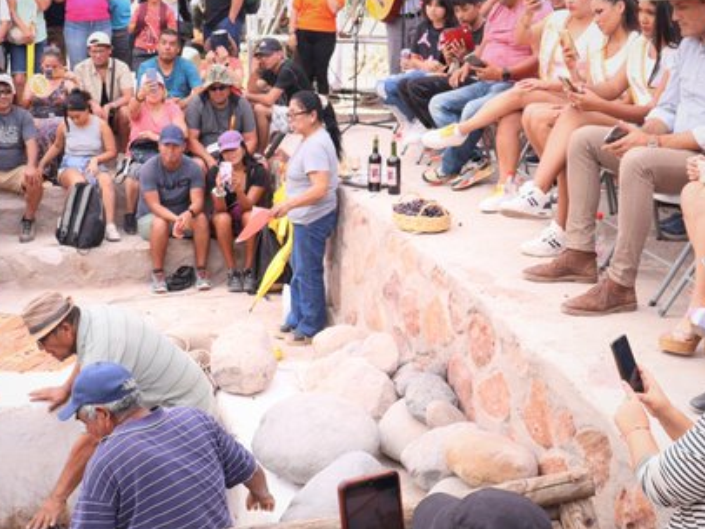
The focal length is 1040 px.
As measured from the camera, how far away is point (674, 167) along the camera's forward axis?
5149 mm

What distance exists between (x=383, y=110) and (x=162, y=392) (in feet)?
25.7

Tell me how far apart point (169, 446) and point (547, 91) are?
4230 mm

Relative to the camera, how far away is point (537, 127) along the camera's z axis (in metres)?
6.79

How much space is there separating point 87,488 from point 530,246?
3.29m

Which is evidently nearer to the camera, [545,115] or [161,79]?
[545,115]

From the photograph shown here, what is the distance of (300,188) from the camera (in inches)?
317

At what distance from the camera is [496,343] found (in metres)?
5.31

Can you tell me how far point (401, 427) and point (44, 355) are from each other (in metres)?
3.06

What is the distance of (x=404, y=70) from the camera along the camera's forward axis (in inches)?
370

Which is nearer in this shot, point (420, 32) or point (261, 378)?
point (261, 378)

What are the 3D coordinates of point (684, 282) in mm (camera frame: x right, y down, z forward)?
(1603, 90, 5100)

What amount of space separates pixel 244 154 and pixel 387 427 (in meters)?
4.41

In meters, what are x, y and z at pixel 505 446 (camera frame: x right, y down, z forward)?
(0.68, 0.80, 4.62)

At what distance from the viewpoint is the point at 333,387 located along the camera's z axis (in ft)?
20.4

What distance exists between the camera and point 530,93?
716 cm

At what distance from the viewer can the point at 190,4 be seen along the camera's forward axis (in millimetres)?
12042

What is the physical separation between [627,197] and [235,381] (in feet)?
8.48

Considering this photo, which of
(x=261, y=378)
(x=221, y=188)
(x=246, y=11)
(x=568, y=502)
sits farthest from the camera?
(x=246, y=11)

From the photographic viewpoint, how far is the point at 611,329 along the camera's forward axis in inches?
194

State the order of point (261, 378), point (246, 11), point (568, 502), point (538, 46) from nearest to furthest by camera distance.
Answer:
point (568, 502), point (261, 378), point (538, 46), point (246, 11)

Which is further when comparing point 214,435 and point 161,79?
point 161,79

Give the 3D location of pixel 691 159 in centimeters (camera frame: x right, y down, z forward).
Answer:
(161, -50, 503)
